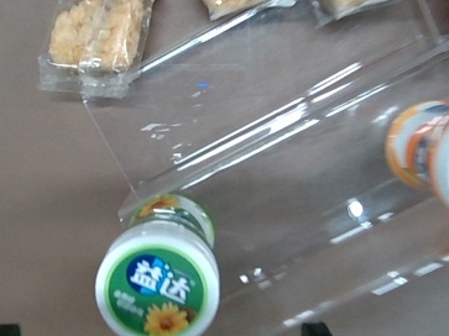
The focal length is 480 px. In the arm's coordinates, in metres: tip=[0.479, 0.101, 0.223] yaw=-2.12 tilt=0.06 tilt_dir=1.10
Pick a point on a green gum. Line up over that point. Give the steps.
Green gum: at (157, 298)
Going straight down, the gripper lands at: (181, 271)
Gap right in the image ≈ -0.010 m
Gap up in the image ≈ -0.012 m
Image right, in the arm's axes = (cos(yaw), sin(yaw)) = (cos(-2.12), sin(-2.12)) = (-0.522, -0.853)
Image up, in the arm's axes = (-sin(yaw), cos(yaw)) = (0.853, -0.522)
Move = gap right · image right + gap up · image up = -0.010 · (-0.522, -0.853) + (-0.012) · (0.853, -0.522) = (-0.005, 0.015) m
Target = tip + move = (0.479, 0.101) + (-0.005, 0.015) = (0.474, 0.116) m
Length of the move = √((-0.005)² + 0.015²) = 0.016 m
Lined up to begin with (within 0.02 m)? 0.016 < 0.02, so yes
